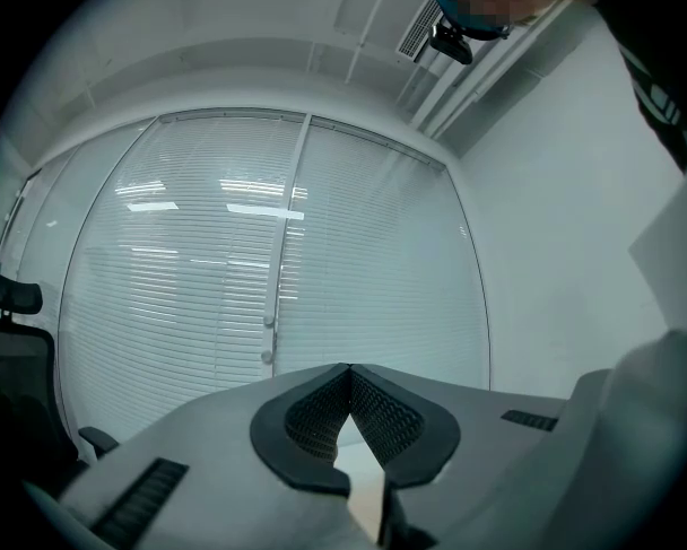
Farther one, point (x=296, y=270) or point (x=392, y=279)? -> It would be point (x=392, y=279).
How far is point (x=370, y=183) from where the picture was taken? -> Point (x=370, y=183) sits about 83.5 centimetres away.
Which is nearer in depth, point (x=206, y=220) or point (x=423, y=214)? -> Point (x=206, y=220), it seems.
